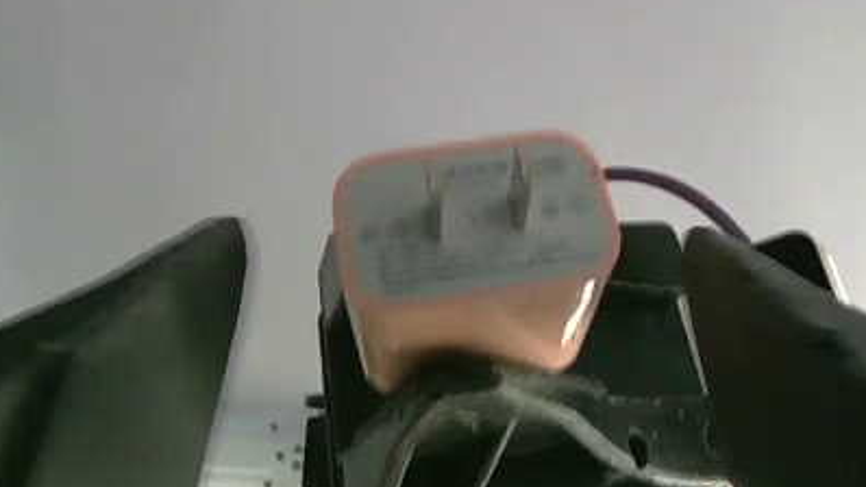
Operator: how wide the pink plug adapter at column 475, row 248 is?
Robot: about 4.1 cm
